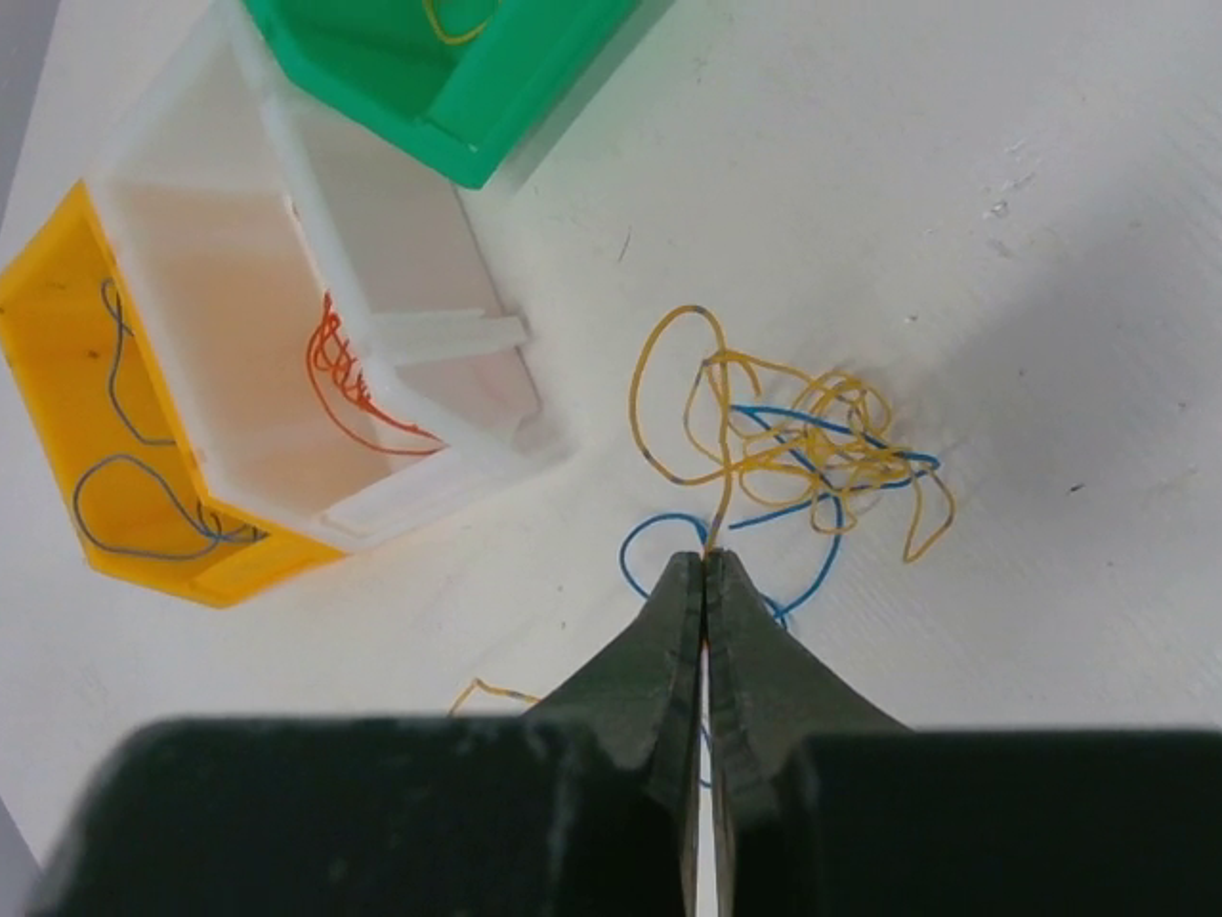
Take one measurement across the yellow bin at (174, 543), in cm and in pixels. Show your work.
Real size ≈ 18.4 cm
Edge pixels: (9, 265), (243, 598)
Size in the image = √((243 − 9)² + (598 − 265)²) = 407 px
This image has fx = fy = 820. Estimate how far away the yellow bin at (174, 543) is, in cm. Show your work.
Depth = focal length × real size ÷ size in the image = 820 × 18.4 ÷ 407 = 37.1 cm
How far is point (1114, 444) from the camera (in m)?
0.237
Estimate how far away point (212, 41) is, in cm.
27.6
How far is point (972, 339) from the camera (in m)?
0.251
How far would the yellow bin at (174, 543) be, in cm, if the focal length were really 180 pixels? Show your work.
Depth = focal length × real size ÷ size in the image = 180 × 18.4 ÷ 407 = 8.1 cm
